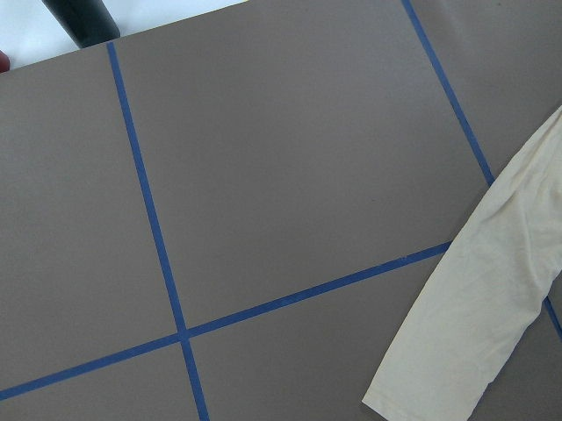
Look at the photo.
Question: The spot at pixel 47,264: less than 200 mm from camera?
Answer: Nope

Question: I want to know how far the spot at pixel 474,39 is from the camera.
Answer: The spot at pixel 474,39 sits about 539 mm away.

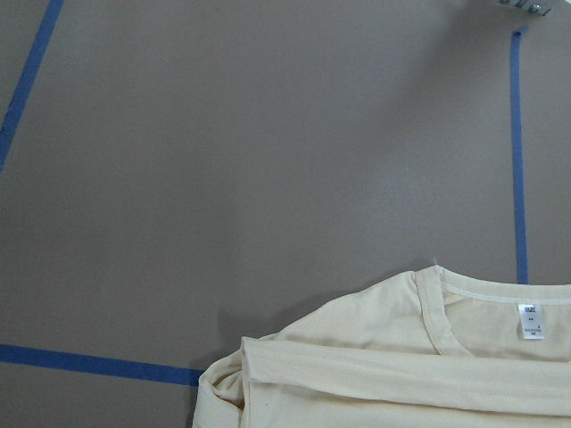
Question: The spot at pixel 126,75: less than 700 mm from camera?
Answer: Yep

Question: I want to know how far the spot at pixel 48,127 is from the camera.
Answer: The spot at pixel 48,127 sits about 290 mm away.

